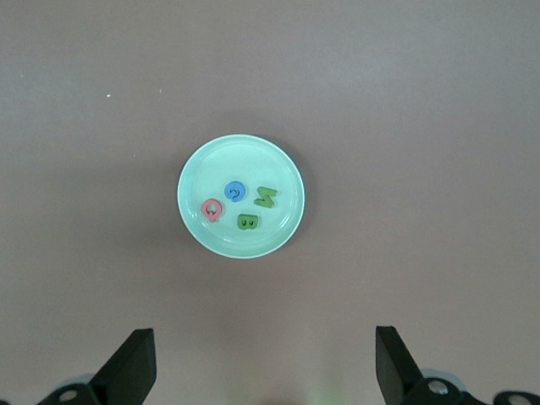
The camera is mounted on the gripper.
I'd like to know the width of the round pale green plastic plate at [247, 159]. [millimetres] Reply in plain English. The round pale green plastic plate at [247, 159] is roughly 197 millimetres across.
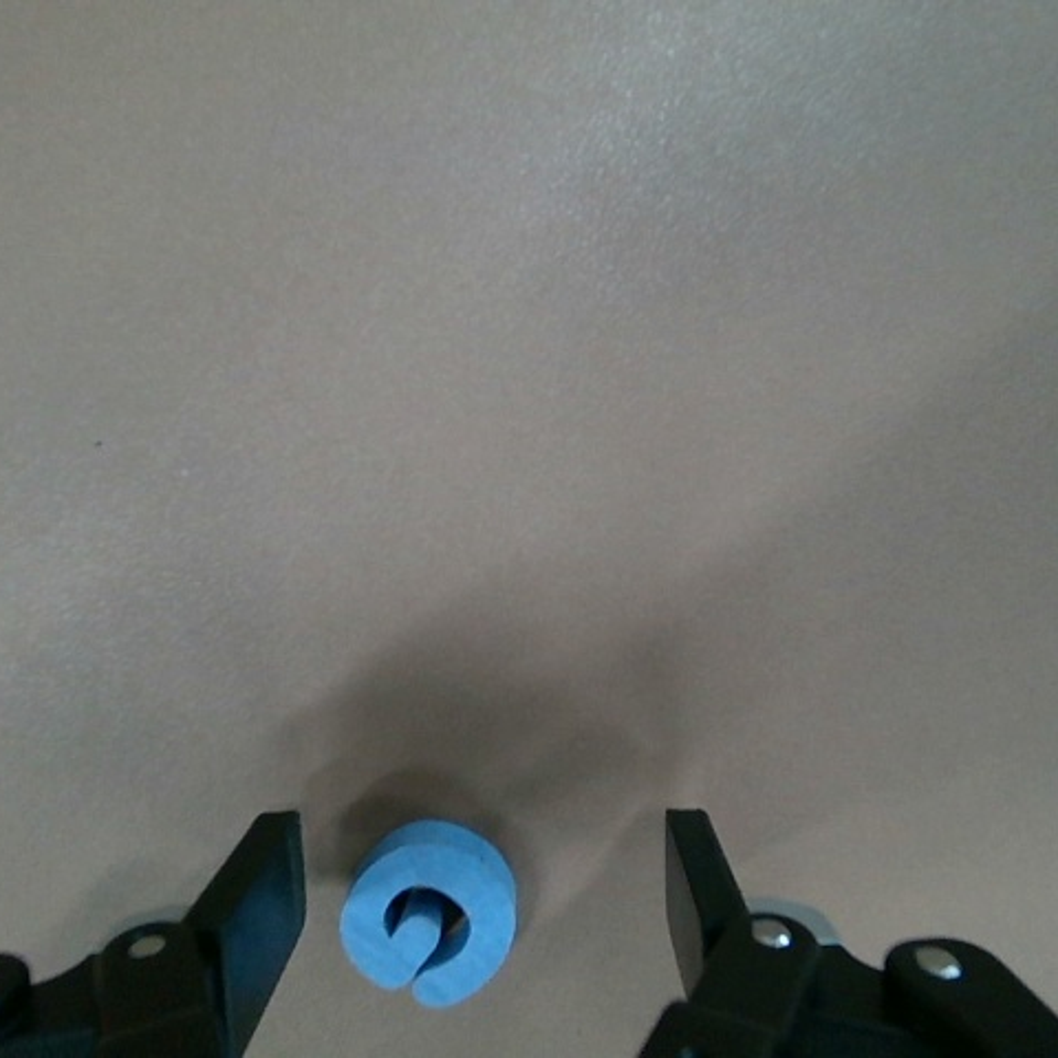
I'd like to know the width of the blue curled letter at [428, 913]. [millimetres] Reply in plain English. The blue curled letter at [428, 913] is roughly 30 millimetres across.
